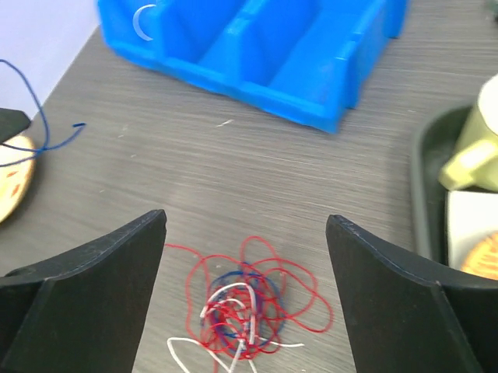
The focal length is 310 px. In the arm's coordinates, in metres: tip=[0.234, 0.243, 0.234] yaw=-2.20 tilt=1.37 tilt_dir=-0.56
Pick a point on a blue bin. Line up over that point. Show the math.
Blue bin: at (296, 58)
Going straight down, the gripper lands at: (309, 290)
Offset right in the picture: about 0.012 m (measured parallel to the ground, though from here the point appears left of the landing spot)
Offset up in the picture: about 0.342 m
Picture right, in the arm's axes = (cos(yaw), sin(yaw)) = (cos(-2.20), sin(-2.20)) = (-0.589, -0.808)
Picture up, in the arm's axes = (-sin(yaw), cos(yaw)) = (0.808, -0.589)
Move = offset right * picture right + offset up * picture up = 0.012 * (-0.589, -0.808) + 0.342 * (0.808, -0.589) = (0.269, -0.211) m
New position = tip + move = (0.234, 0.243) + (0.269, -0.211) = (0.503, 0.032) m
Distance to move = sqrt(0.269^2 + (-0.211)^2) = 0.342 m
Lined up to begin with (within 0.02 m)? 0.342 >= 0.02, so no
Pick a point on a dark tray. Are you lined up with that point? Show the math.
Dark tray: at (434, 140)
Going straight down, the gripper lands at: (309, 290)
Offset right in the picture: about 0.151 m
Offset up in the picture: about 0.142 m
Picture right, in the arm's axes = (cos(yaw), sin(yaw)) = (cos(-2.20), sin(-2.20)) = (-0.589, -0.808)
Picture up, in the arm's axes = (-sin(yaw), cos(yaw)) = (0.808, -0.589)
Move = offset right * picture right + offset up * picture up = 0.151 * (-0.589, -0.808) + 0.142 * (0.808, -0.589) = (0.026, -0.206) m
New position = tip + move = (0.234, 0.243) + (0.026, -0.206) = (0.260, 0.037) m
Distance to move = sqrt(0.026^2 + (-0.206)^2) = 0.208 m
Lined up (within 0.02 m)? 0.208 >= 0.02, so no
